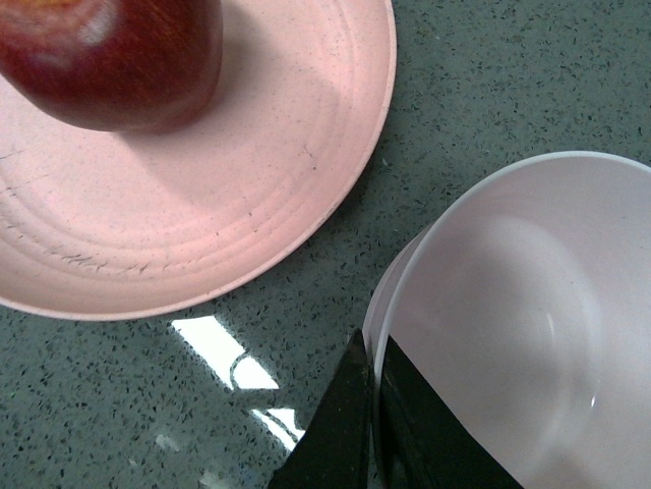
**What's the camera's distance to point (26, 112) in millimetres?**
Approx. 183 mm.

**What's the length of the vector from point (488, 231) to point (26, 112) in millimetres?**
Approx. 207 mm.

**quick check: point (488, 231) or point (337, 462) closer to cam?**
Point (337, 462).

